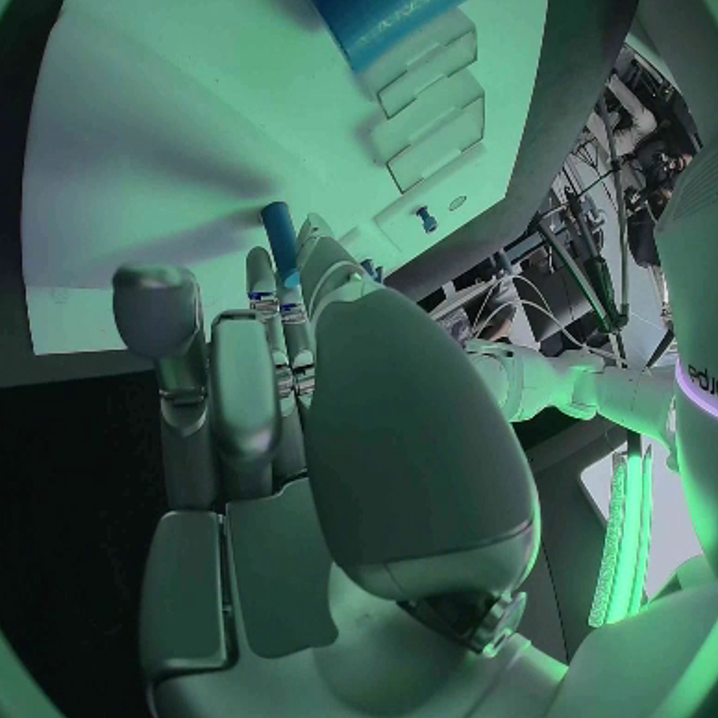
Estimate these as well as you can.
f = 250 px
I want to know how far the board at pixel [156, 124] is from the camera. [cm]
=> Approx. 5.6 centimetres
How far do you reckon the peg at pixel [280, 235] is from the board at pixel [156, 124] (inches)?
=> Approx. 2.9 inches
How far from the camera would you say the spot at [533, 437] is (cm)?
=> Approx. 276.8 centimetres
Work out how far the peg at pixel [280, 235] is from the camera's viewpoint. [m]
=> Approx. 0.119 metres
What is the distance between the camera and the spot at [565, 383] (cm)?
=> Approx. 40.4 centimetres
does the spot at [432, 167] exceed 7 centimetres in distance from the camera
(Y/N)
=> Y
